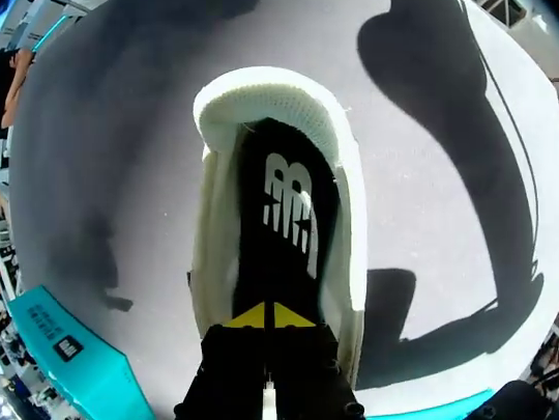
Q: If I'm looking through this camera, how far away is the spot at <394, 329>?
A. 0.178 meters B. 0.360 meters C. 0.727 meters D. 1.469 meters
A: A
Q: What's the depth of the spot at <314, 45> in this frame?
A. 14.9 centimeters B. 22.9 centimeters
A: A
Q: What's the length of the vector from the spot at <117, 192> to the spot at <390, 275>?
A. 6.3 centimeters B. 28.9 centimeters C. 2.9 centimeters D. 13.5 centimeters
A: B
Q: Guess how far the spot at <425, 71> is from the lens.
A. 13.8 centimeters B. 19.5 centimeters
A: A
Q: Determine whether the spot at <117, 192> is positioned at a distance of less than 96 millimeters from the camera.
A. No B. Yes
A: A
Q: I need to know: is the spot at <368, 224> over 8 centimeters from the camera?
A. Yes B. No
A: A
